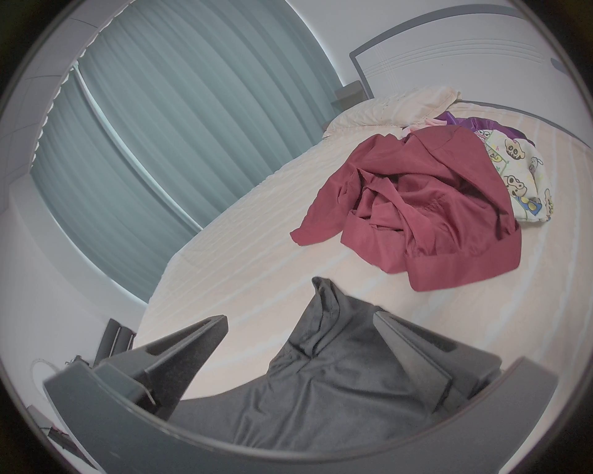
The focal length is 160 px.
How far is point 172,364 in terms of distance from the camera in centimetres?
4.1

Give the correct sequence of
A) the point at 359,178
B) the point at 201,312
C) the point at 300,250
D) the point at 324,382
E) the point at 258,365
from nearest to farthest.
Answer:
the point at 324,382, the point at 258,365, the point at 359,178, the point at 300,250, the point at 201,312

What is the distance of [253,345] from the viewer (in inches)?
9.40

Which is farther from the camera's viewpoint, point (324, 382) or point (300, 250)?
point (300, 250)

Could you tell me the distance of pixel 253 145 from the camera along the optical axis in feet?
3.836

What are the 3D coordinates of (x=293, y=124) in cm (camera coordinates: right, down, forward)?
(-2.8, -93.7, 116.5)

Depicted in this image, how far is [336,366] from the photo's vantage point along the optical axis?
149 millimetres

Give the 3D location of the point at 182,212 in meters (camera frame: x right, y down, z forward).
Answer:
(-1.049, -0.229, 1.275)

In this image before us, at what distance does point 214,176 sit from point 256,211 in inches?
32.96

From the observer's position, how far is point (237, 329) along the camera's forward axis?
28.2cm

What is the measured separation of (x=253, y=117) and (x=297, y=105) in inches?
14.90

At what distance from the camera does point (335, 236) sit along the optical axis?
31.3 centimetres

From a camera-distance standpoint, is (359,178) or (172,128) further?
(172,128)

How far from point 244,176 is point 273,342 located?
132.2 centimetres

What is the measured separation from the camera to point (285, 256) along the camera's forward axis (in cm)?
35.8

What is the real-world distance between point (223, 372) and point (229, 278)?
24.4 cm

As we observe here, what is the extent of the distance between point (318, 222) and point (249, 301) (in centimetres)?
21.9

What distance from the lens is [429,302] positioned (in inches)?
5.88

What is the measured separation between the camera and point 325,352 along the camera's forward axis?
0.168 m

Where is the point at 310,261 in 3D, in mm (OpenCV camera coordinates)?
(28, 45, 306)

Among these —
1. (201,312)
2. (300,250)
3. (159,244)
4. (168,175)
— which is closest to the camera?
(300,250)

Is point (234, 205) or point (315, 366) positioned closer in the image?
point (315, 366)

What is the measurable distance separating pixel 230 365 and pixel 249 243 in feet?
1.150
